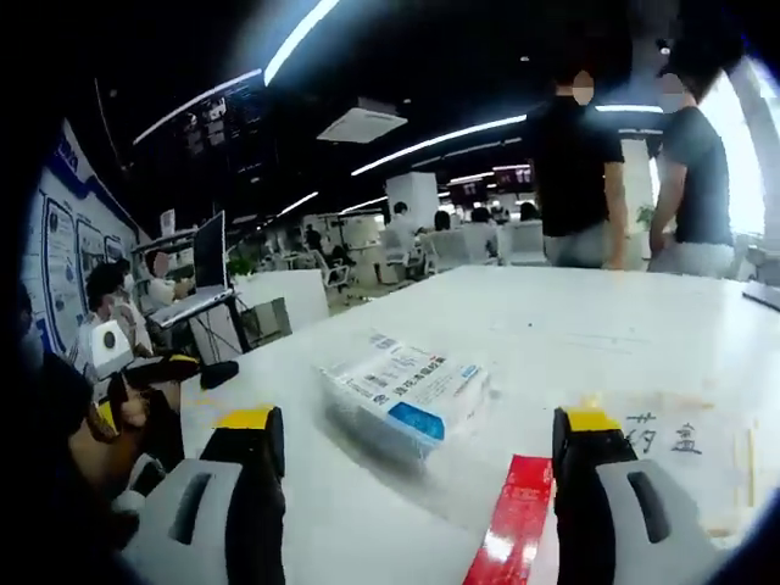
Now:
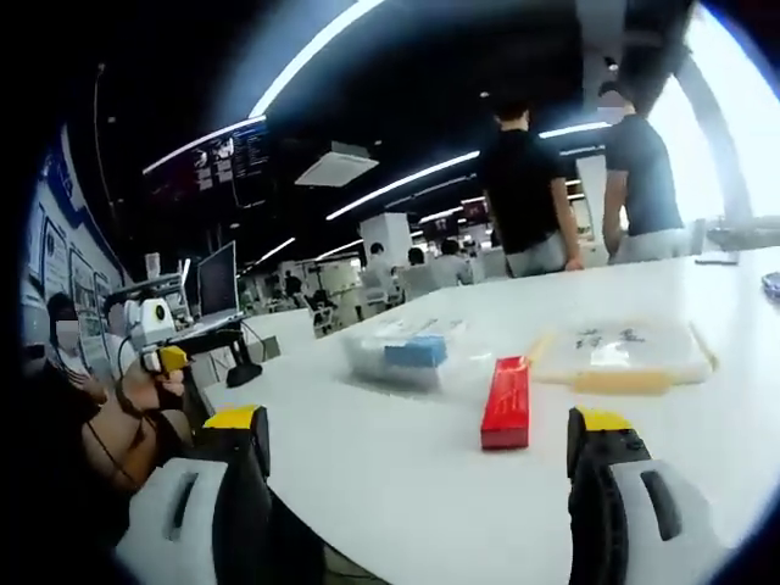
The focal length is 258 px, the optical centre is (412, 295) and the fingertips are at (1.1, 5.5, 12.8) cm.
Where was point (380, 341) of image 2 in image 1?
[355, 396]
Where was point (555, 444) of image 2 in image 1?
out of view
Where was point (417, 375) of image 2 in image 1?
[398, 454]
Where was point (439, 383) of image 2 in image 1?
[427, 474]
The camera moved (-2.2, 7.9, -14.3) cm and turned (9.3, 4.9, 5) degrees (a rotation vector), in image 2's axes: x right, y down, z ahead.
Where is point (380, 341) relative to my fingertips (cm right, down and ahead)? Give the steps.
Same point in image 1: (355, 396)
Lens distortion: small
With the camera's turn undone = (355, 396) rotated by (-9.3, -4.9, -5) degrees = (337, 457)
Shift in y = 457 − 341 = 116 px
Pixels from centre = 457 − 295 = 162 px
Depth = (focal length × move down − pixels from centre × move ahead) ÷ shift = (258 × 7.9 − 162 × (-14.3)) ÷ 116 = (2038.2 − (-2316.6)) ÷ 116 = 4354.8 ÷ 116 = 37.5 cm
Right of the camera ≈ -4.7 cm
Down from the camera ≈ 6.9 cm
Offset = (right, down, depth) − fingertips = (-4.7, 6.9, 37.5) − (1.1, 5.5, 12.8) = (-5.8, 1.4, 24.7) cm
Would closing now pinch that exact spot? no
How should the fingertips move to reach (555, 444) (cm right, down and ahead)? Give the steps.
Same point in image 1: out of view, so can't triangulate
Depth ≈ 16.3 cm
Right of the camera ≈ 11.8 cm
Down from the camera ≈ 12.4 cm
Offset = (right, down, depth) − fingertips = (11.8, 12.4, 16.3) − (1.1, 5.5, 12.8) = (10.7, 6.9, 3.5) cm
Would closing now pinch that exact spot? no
